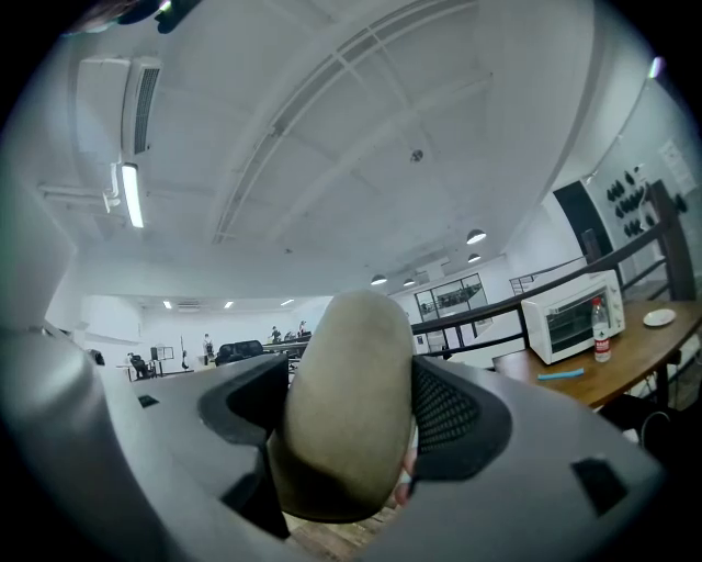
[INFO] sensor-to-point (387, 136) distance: 6.7 ft
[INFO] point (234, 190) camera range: 6.9 ft
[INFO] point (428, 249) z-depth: 19.1 ft
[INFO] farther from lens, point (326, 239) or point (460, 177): point (326, 239)
